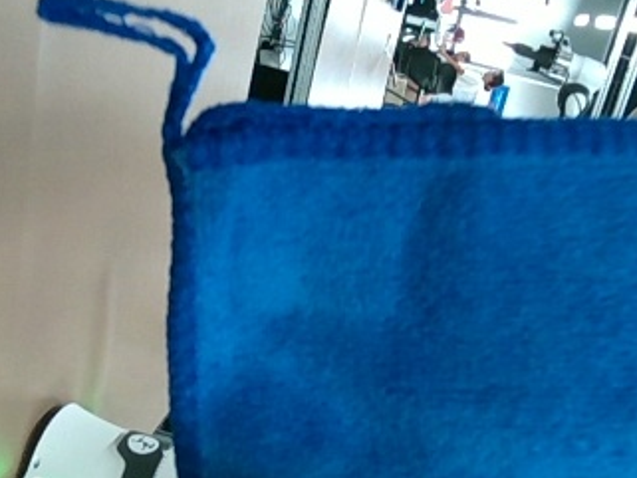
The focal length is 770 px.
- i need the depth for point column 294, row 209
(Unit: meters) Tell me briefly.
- About 0.134 meters from the camera.
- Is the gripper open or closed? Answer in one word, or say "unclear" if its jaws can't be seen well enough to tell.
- Unclear
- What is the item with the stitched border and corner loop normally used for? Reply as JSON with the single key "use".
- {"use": "wiping or drying things"}
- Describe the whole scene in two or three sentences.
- A blue cloth with a stitched edge and a cord loop at its corner fills much of the view, close to the camera. Behind it is a plain beige surface, with a white and black device partly visible at the lower left. At the top, a bright room with people and equipment can be seen in the background.
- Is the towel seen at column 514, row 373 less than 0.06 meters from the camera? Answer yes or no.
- no
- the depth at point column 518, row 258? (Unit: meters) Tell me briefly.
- I'd estimate 0.136 meters.
